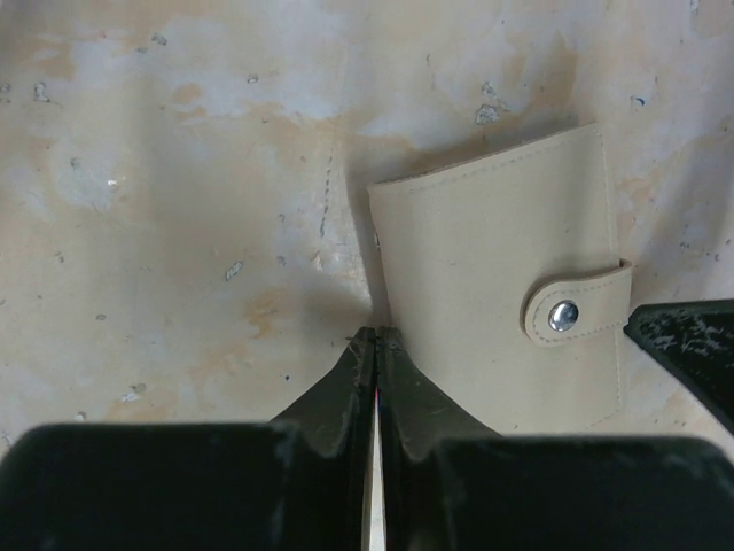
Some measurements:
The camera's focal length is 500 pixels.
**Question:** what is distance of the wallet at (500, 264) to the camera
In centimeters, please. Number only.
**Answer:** 14.1

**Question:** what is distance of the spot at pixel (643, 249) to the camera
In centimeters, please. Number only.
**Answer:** 18.1

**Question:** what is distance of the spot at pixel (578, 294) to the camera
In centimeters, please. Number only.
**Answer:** 14.9

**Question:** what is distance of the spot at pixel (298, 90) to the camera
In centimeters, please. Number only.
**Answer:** 12.8

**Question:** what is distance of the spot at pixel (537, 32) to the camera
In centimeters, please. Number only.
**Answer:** 14.5

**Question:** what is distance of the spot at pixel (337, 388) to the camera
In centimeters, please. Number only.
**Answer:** 9.5

